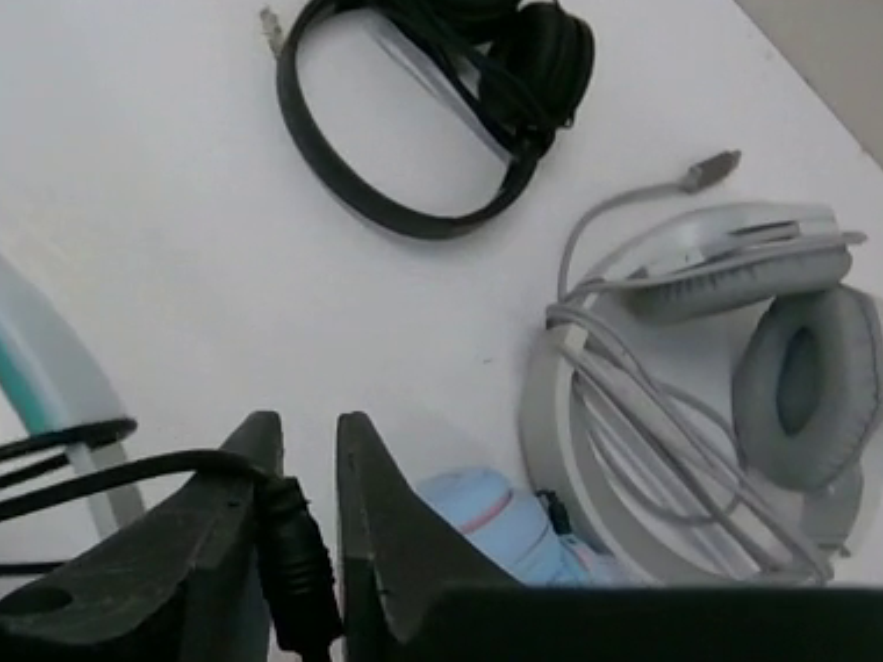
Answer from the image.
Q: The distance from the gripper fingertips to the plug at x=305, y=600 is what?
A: 0.038m
